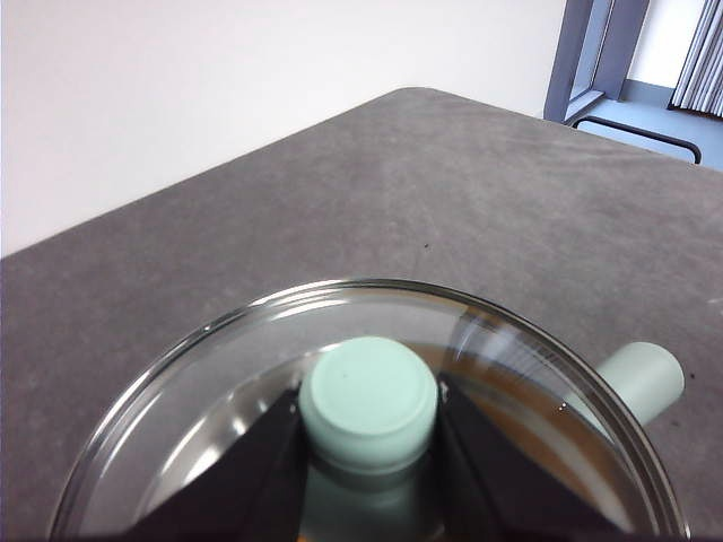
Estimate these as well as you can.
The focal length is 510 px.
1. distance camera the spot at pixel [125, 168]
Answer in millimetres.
548 millimetres
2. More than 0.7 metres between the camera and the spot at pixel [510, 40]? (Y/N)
Y
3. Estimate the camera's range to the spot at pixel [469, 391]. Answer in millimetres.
171 millimetres
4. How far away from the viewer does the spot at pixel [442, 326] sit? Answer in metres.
0.182 metres
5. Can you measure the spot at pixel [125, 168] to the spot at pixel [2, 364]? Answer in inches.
9.5 inches
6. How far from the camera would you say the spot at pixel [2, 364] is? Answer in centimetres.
38.5 centimetres
